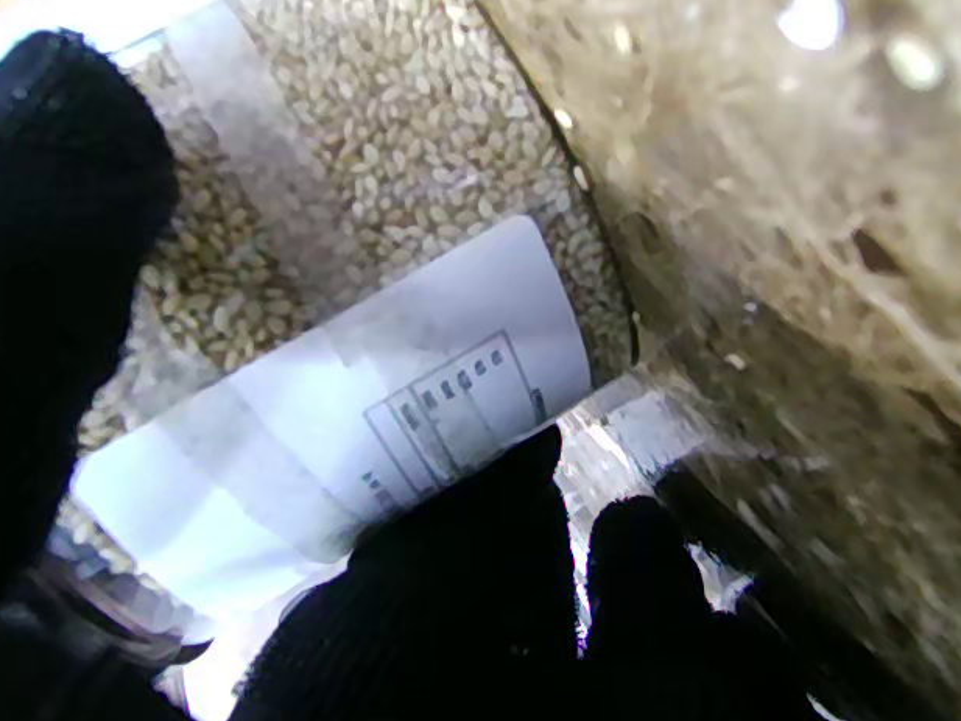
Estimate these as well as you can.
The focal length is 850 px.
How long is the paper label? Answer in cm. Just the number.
6.1

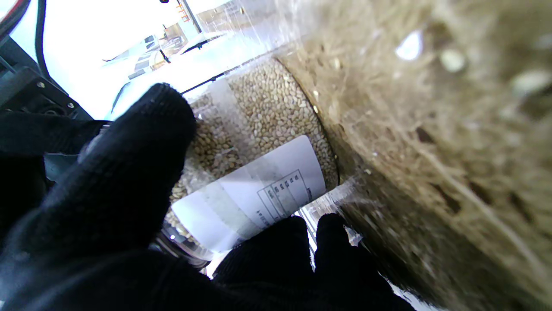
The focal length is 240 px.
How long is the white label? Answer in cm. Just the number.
6.1

